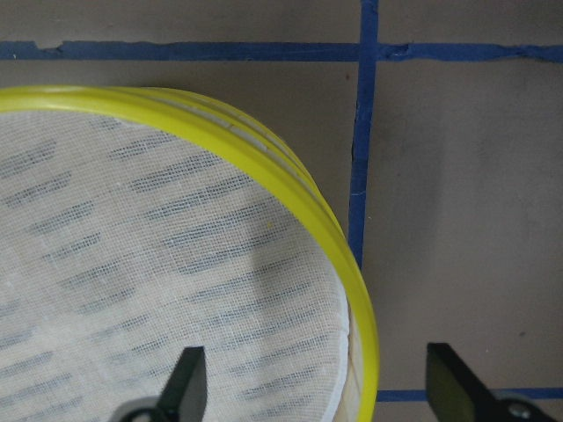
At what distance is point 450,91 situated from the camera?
0.240 meters

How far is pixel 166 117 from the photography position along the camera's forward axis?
125mm

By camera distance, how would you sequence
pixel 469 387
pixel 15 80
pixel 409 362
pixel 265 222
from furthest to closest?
pixel 409 362 → pixel 15 80 → pixel 265 222 → pixel 469 387

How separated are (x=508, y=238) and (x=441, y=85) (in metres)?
0.110

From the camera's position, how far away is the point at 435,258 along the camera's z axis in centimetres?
27.0

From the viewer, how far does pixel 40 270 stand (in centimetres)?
17.4

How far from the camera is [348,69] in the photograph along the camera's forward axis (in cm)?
23.5

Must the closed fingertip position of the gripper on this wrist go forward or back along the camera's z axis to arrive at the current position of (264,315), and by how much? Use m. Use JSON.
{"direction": "forward", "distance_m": 0.022}

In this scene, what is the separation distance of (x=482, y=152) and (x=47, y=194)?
0.770 ft

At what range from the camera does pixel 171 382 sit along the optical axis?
0.122m

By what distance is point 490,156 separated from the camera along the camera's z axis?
0.824 feet

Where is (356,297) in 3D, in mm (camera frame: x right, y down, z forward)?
(26, 30, 144)

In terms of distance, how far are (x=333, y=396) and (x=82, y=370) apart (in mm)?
117

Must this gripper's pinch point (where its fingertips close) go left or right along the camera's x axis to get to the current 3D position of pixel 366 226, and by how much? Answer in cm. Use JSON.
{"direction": "right", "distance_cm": 4.2}

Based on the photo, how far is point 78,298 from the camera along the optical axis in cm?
17.9

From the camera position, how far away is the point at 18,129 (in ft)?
0.500

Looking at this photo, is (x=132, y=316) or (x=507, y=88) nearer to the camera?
(x=132, y=316)

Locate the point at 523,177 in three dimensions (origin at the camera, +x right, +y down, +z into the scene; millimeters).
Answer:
(150, -21, 255)

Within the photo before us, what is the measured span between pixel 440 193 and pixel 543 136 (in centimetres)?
6.9

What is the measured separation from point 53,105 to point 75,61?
13.1 cm

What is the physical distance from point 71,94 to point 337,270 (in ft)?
0.330

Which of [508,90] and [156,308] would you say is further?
[508,90]

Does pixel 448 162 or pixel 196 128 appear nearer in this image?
pixel 196 128

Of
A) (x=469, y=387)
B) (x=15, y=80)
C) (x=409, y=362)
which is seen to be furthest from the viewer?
(x=409, y=362)

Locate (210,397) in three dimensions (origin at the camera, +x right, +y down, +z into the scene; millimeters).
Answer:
(-34, 89, 194)

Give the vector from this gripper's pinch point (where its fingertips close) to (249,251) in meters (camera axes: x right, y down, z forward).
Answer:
(-0.026, -0.040, 0.014)

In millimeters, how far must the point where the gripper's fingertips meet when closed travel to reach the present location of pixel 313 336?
24
